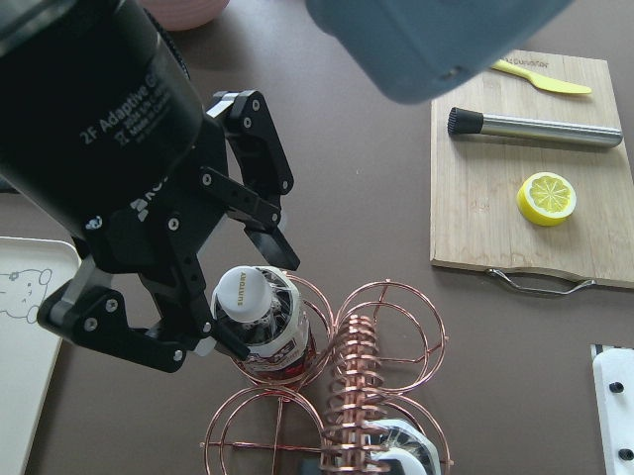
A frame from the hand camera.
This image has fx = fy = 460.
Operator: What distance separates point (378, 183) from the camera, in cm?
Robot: about 55.5 cm
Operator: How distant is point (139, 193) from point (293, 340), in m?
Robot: about 0.201 m
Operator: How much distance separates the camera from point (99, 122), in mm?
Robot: about 151 mm
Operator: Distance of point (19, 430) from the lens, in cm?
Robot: about 42.7 cm
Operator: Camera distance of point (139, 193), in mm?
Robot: about 175 mm
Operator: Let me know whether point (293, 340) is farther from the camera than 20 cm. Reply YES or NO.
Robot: YES
